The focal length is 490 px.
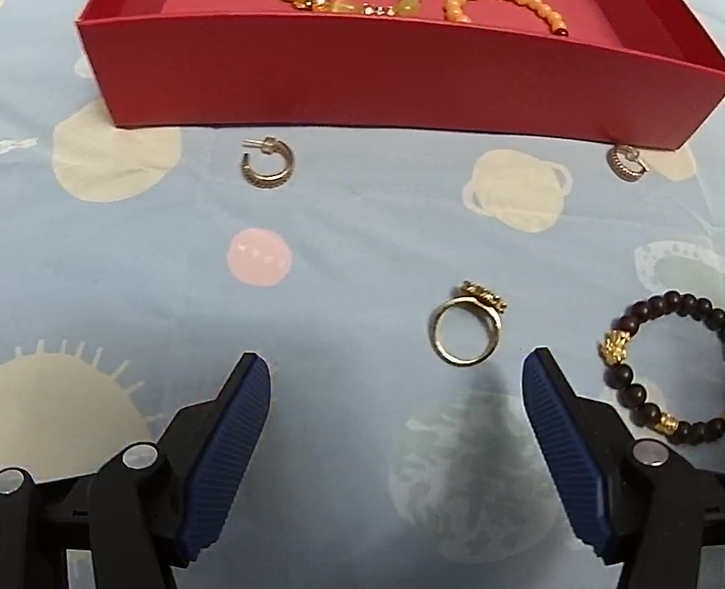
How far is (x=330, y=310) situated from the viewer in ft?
0.464

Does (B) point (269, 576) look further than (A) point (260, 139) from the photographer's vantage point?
No

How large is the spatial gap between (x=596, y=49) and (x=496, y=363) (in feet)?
0.346

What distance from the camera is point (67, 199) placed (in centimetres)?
14.4

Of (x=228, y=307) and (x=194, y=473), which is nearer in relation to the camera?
(x=194, y=473)

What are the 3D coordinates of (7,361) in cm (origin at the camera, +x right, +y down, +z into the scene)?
(-10.9, 2.4, 12.1)

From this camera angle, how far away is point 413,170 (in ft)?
0.535

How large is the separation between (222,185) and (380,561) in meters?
0.122

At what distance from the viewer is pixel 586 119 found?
0.539ft

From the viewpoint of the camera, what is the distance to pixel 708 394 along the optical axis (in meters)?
0.142

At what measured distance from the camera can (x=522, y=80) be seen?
0.477 ft

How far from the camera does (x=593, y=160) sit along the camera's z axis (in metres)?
0.175

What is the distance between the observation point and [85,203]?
144 millimetres

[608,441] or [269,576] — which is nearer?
[608,441]

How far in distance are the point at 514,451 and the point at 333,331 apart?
6.2 cm

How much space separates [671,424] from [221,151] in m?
0.176

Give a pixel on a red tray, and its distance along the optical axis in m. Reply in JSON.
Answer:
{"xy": [393, 94], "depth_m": 0.152}

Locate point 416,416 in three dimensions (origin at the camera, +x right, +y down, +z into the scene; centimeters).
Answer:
(1.5, 3.4, 13.2)

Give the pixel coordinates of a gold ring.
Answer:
(465,329)
